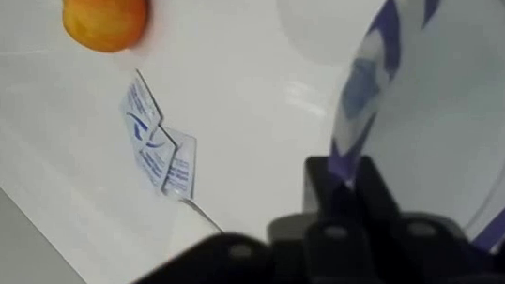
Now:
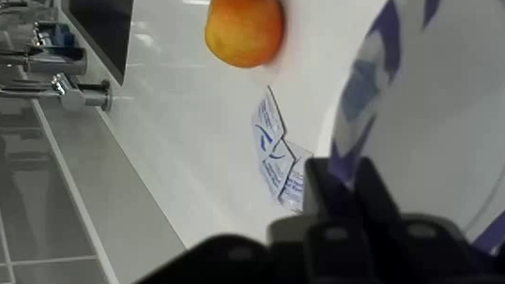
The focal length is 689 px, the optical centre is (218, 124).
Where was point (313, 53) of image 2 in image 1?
[184, 31]
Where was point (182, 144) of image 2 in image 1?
[40, 138]
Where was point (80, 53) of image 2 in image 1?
out of view
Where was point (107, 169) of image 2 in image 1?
out of view
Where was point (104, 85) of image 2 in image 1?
out of view
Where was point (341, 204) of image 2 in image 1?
on the gripper
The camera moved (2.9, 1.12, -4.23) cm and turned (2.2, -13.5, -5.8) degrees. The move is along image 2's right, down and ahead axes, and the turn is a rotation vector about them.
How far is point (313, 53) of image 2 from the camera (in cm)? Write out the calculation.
Match in image 1: (184, 31)
Lens distortion: small
Corrected for the turn = (184, 31) rotated by (-2.2, 13.5, 5.8) degrees = (356, 62)
Parallax in x = 356 − 313 = 43 px
Pixels from centre = 356 − 218 = 138 px
Depth = (focal length × move right − pixels from centre × move ahead) / parallax = (689 × 2.9 − 138 × (-4.23)) / 43 = (1998.1 − (-583.74)) / 43 = 2581.84 / 43 = 60.0 cm
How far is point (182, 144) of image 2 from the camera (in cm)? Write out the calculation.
Match in image 1: (40, 138)
Lens distortion: small
Corrected for the turn = (40, 138) rotated by (-2.2, 13.5, 5.8) degrees = (204, 154)
Parallax in x = 204 − 182 = 22 px
Pixels from centre = 204 − 218 = -14 px
Depth = (focal length × move right − pixels from centre × move ahead) / parallax = (689 × 2.9 − (-14) × (-4.23)) / 22 = (1998.1 − 59.22) / 22 = 1938.88 / 22 = 88.1 cm
